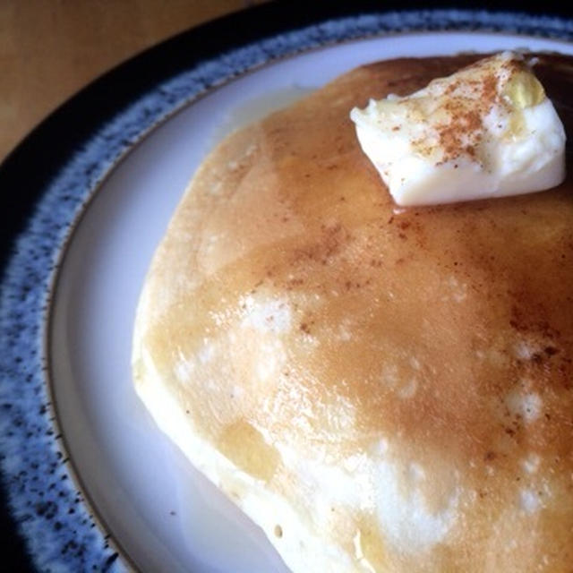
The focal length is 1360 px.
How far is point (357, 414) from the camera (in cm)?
22.7
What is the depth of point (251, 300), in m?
0.244
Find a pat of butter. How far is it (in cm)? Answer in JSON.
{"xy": [466, 136], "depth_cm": 23.6}
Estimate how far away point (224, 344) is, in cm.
24.5
